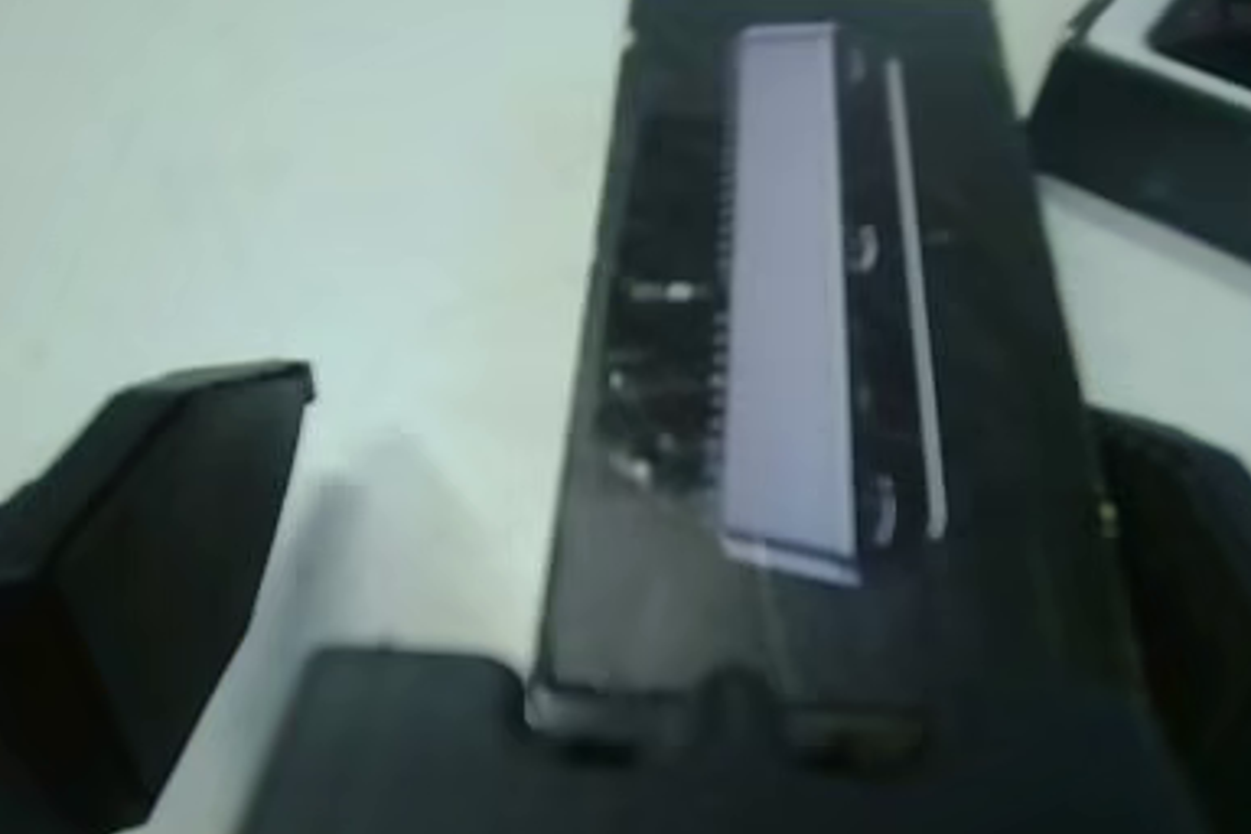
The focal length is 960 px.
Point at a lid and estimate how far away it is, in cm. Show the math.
Pixel: (816, 327)
Edges: (580, 363), (1078, 381)
Size in the image = √((1078 - 580)² + (381 - 363)²) = 498 px
True size ≈ 5.3 cm
Distance = focal length × true size / size in the image = 960 × 5.3 / 498 = 10.2 cm
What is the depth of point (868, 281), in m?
0.111
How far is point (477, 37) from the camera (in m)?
0.179
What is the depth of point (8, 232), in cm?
15.1
